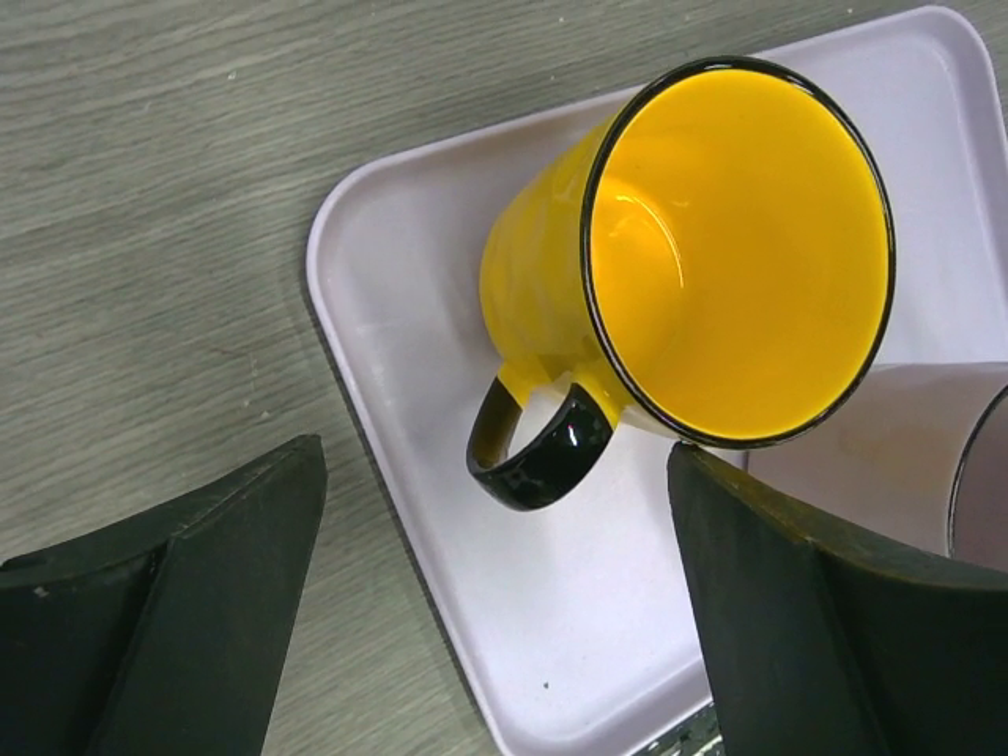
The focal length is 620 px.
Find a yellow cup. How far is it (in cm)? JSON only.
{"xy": [690, 274], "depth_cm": 20.6}
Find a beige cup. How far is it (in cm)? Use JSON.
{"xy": [907, 463], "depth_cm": 17.8}
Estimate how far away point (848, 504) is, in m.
0.20
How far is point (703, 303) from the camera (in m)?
0.20
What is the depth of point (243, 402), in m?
0.19
